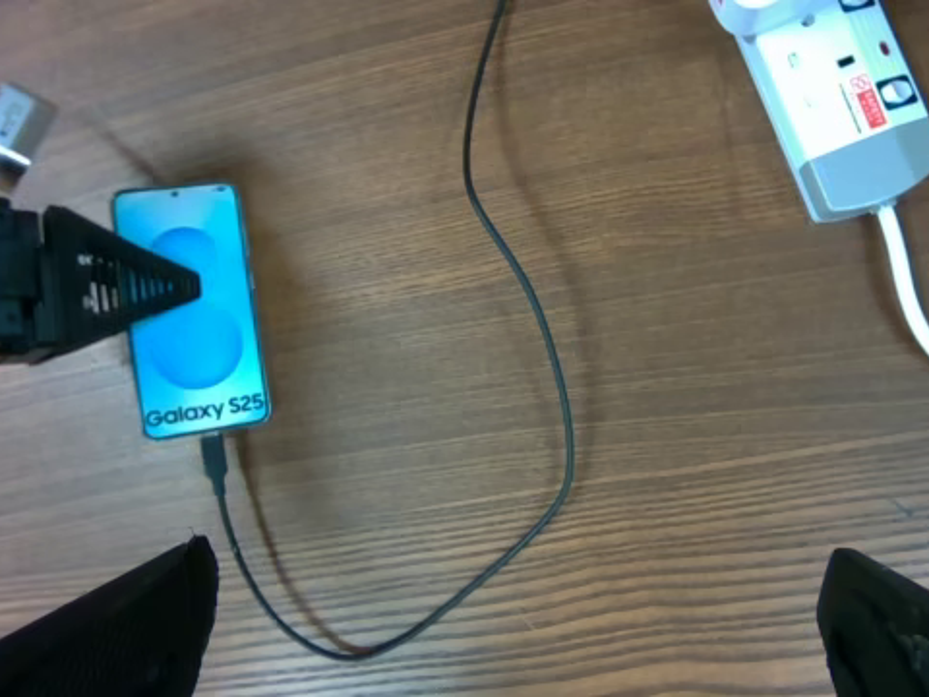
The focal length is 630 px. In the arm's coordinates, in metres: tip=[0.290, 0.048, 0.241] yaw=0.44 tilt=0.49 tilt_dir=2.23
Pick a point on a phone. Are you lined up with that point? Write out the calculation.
Phone: at (200, 368)
Going straight down, the gripper lands at: (573, 435)
Gap right in the picture ≈ -0.209 m
Gap up in the picture ≈ 0.034 m
Picture right, in the arm's axes = (cos(yaw), sin(yaw)) = (cos(0.44), sin(0.44)) = (0.905, 0.426)
Picture up, in the arm's axes = (-sin(yaw), cos(yaw)) = (-0.426, 0.905)
Move = gap right × picture right + gap up × picture up = -0.209 × (0.905, 0.426) + 0.034 × (-0.426, 0.905) = (-0.204, -0.058) m
New position = tip + move = (0.290, 0.048) + (-0.204, -0.058) = (0.086, -0.010) m
Distance to move = √((-0.204)² + (-0.058)²) = 0.212 m
Lined up (within 0.02 m)? 0.212 ≥ 0.02, so no
